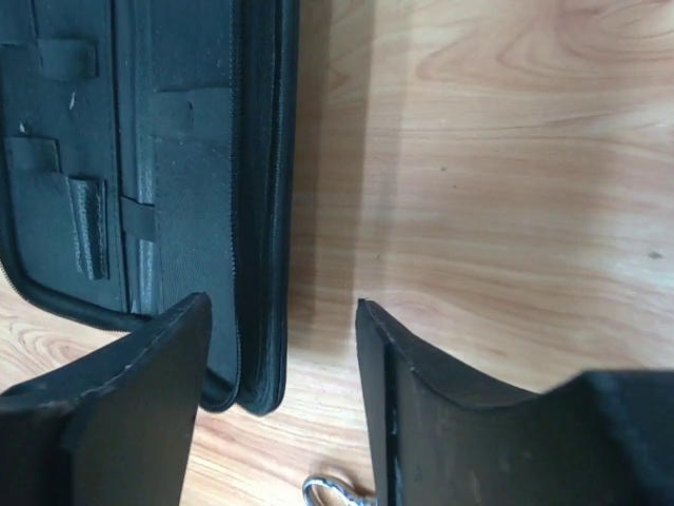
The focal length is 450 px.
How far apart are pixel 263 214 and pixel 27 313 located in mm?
254

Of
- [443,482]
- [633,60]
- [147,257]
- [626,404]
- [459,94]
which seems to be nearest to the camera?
[626,404]

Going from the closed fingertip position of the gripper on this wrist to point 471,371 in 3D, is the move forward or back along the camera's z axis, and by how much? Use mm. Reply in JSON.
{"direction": "back", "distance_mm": 64}

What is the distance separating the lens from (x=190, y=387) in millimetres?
123

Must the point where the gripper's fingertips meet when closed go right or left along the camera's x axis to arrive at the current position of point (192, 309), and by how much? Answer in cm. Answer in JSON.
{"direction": "left", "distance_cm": 2.4}

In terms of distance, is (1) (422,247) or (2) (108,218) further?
(2) (108,218)

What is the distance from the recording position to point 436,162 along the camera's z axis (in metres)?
0.15

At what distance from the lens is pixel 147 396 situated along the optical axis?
0.09m

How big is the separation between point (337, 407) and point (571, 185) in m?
0.12

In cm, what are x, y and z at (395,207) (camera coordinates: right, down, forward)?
(2.0, -1.6, 16.1)

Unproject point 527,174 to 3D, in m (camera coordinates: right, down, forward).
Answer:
(0.057, -0.024, 0.140)

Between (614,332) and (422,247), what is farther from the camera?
(422,247)

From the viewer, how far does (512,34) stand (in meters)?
0.13

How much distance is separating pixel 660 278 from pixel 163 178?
0.18 meters

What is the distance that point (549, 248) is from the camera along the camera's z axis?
142 millimetres

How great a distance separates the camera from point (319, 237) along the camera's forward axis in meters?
0.18

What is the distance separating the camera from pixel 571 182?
13.6 cm

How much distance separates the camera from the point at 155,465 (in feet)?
0.30

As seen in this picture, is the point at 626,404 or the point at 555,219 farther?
the point at 555,219

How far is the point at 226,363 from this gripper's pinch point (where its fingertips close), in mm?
40

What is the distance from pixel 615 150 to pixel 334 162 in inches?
3.42

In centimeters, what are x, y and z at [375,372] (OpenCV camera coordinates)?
(0.9, 3.0, 11.3)

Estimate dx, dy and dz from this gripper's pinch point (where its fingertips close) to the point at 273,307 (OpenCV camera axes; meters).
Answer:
(-0.004, 0.001, 0.006)

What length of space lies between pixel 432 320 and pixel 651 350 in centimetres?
6.3

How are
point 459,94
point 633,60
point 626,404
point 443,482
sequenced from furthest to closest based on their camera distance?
1. point 459,94
2. point 633,60
3. point 443,482
4. point 626,404

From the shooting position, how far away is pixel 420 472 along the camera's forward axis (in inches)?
2.95

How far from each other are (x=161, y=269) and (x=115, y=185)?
0.05 metres
